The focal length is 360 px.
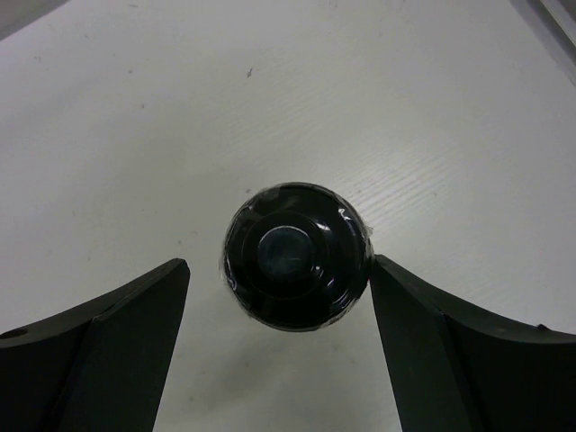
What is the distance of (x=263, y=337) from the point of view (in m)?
0.238

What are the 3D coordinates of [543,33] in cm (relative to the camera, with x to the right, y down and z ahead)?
(17.9, -13.1, 24.8)

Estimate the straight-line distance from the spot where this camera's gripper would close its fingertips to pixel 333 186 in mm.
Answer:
112

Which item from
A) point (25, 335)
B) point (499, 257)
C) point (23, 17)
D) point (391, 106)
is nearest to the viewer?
point (25, 335)

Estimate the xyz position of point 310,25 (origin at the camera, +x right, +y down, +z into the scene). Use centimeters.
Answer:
(1.5, -14.7, 26.7)

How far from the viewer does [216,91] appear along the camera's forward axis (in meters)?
0.267

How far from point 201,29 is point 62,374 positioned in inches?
10.81

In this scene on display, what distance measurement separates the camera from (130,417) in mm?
98

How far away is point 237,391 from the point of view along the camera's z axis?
235mm

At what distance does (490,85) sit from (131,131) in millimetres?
264

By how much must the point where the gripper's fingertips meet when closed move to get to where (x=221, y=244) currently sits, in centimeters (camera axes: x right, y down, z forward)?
(-4.3, -0.2, 10.0)

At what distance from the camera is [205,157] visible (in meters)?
0.260

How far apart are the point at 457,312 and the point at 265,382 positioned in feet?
0.596

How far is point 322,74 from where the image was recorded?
26.0cm

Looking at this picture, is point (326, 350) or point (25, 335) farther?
point (326, 350)

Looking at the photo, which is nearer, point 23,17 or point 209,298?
point 209,298

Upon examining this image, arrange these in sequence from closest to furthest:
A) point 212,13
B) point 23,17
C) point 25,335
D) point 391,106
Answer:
point 25,335, point 391,106, point 212,13, point 23,17

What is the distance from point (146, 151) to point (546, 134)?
11.17 inches

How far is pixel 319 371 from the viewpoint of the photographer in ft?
0.757

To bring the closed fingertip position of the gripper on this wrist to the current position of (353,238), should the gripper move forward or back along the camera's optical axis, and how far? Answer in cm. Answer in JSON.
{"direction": "back", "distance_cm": 2.2}

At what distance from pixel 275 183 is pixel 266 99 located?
2.52 inches

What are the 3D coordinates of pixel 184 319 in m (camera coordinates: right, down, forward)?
(-0.073, 0.069, 0.245)

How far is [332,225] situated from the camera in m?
0.125

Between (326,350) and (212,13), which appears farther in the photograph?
(212,13)

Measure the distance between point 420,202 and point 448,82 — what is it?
8.9cm

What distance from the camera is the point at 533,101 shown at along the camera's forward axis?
0.241m

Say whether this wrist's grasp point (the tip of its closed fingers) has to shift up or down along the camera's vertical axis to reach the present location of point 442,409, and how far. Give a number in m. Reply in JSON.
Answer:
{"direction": "down", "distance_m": 0.024}
